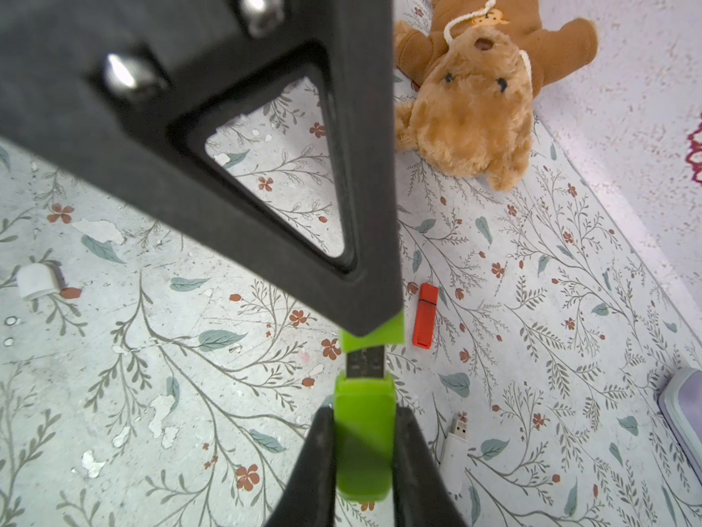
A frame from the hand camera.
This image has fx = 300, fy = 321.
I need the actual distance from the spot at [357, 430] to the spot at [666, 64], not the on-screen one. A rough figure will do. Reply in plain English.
The vector from the spot at [357, 430] to the spot at [666, 64] has a length of 0.53 metres.

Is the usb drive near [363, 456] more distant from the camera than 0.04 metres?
Yes

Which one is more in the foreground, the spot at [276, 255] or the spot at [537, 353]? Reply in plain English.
Between the spot at [276, 255] and the spot at [537, 353], the lens is nearest to the spot at [276, 255].

